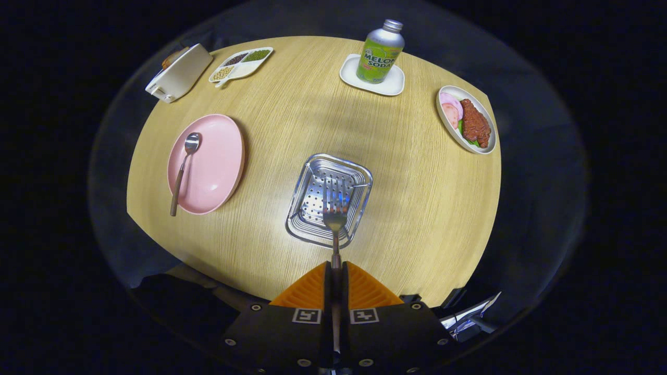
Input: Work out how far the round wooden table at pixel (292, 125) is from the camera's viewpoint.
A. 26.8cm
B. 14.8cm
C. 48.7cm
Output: A
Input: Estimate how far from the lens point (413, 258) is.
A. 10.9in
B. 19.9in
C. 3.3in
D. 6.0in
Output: A
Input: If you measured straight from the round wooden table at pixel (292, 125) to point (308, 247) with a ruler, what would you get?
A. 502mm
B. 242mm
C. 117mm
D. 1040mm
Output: B
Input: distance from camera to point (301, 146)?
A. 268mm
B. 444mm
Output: A
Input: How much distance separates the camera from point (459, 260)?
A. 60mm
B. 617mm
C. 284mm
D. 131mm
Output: C
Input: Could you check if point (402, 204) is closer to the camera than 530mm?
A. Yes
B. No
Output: A
